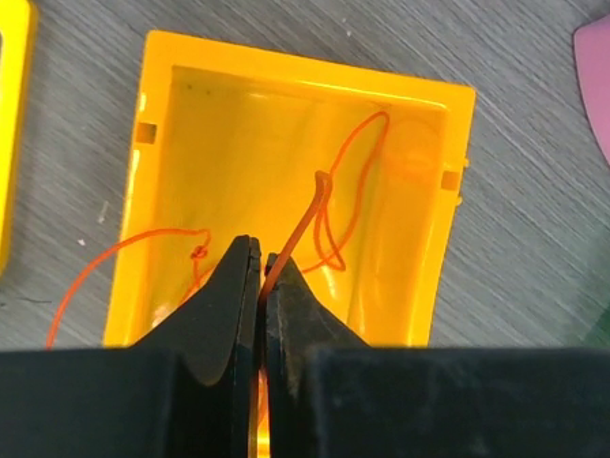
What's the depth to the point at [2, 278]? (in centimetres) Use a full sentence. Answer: The point at [2, 278] appears at a camera distance of 27.2 cm.
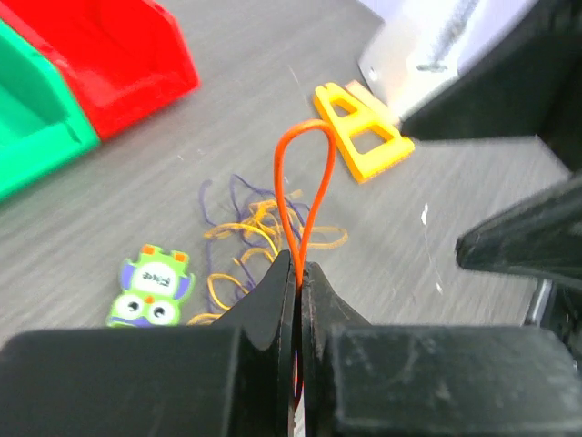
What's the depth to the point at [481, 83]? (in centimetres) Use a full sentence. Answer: The point at [481, 83] appears at a camera distance of 18.6 cm.
